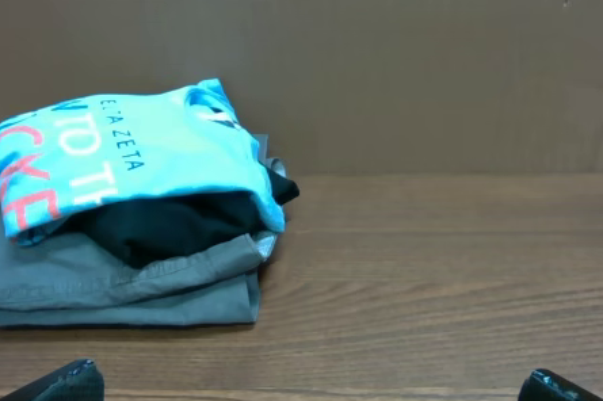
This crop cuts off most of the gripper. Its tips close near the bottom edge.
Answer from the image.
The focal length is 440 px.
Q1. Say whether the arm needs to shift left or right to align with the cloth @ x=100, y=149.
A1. left

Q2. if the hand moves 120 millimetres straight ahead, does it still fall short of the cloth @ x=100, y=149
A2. yes

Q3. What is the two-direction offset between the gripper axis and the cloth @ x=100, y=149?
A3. 177 millimetres left / 27 millimetres down

